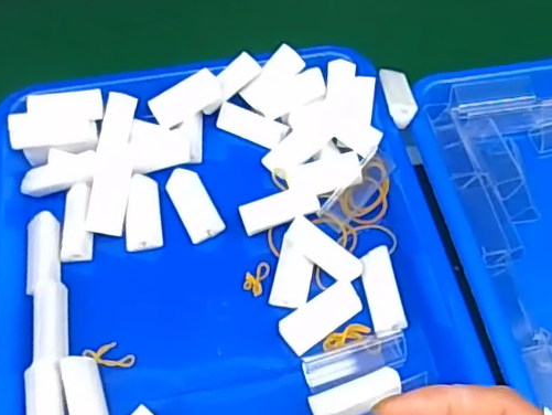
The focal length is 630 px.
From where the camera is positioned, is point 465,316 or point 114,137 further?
point 114,137

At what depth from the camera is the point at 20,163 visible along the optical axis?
1.304ft

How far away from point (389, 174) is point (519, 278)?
0.318 ft

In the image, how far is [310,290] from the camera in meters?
0.361

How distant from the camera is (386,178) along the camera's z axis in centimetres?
38.3

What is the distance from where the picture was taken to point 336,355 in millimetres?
341

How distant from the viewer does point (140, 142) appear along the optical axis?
0.409 m

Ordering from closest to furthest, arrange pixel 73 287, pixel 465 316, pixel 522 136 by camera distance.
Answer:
pixel 465 316 → pixel 73 287 → pixel 522 136

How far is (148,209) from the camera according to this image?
389 millimetres

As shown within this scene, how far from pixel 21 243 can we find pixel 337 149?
194mm

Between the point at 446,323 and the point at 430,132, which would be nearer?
the point at 446,323

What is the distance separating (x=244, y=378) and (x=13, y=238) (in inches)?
6.13

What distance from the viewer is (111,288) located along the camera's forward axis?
14.70 inches

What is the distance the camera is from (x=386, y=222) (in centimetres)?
38.0

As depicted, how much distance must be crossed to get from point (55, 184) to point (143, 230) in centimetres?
6.2

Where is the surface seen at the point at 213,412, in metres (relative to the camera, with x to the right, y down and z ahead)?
(-0.032, 0.105, 0.329)

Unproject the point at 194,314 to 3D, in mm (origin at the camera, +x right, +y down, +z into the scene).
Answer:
(-46, 60, 359)

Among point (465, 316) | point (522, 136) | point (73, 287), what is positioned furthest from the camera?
point (522, 136)

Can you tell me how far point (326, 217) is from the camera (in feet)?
1.253

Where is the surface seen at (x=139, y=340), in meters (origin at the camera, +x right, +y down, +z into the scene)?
(-0.075, 0.073, 0.352)

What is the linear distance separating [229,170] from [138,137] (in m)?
0.062

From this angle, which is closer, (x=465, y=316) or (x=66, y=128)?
(x=465, y=316)

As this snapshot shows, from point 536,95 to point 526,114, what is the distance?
0.052 ft
